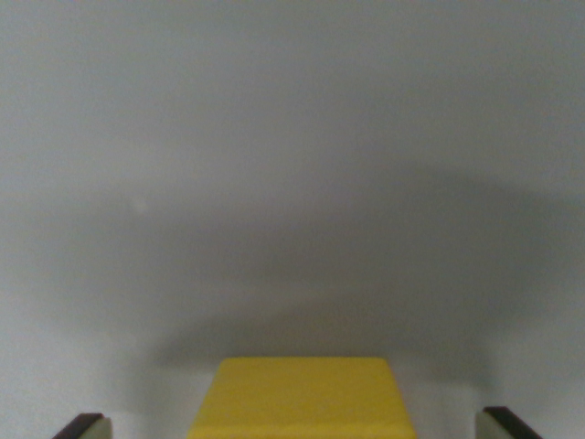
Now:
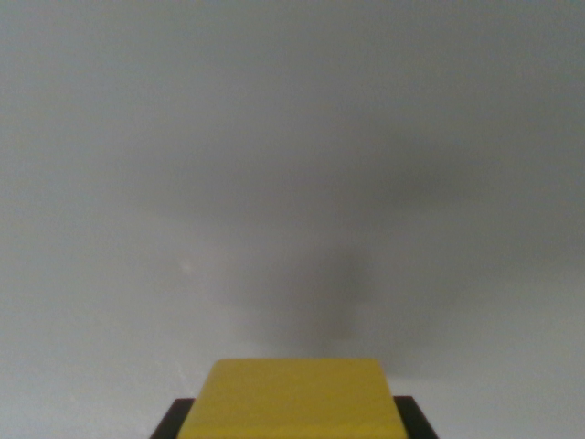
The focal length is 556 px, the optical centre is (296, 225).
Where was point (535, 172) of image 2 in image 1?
out of view
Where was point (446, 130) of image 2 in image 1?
[492, 18]
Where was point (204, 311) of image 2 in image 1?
[166, 266]
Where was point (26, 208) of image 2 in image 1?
out of view
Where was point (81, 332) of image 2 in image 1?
[3, 295]
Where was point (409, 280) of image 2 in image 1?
[440, 224]
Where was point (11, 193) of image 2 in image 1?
out of view
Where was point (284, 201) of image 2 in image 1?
[273, 118]
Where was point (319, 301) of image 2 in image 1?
[320, 252]
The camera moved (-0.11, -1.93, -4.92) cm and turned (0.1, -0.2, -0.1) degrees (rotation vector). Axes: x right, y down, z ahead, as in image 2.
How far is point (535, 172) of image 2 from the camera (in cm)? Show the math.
In image 1: out of view, so can't triangulate
Depth ≈ 19.1 cm
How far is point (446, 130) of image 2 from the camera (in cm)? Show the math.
In image 1: (492, 18)
Lens distortion: small
With the camera's turn undone = (492, 18) rotated by (-0.1, 0.2, 0.1) degrees = (494, 19)
Shift in y = 19 - 130 = -111 px
Pixels from centre = 19 - 225 = -206 px
Depth = (focal length * move down - pixels from centre * move ahead) / shift = (556 * (-1.93) - (-206) * (-4.92)) / (-111) = (-1073.08 - 1013.52) / (-111) = -2086.6 / (-111) = 18.8 cm
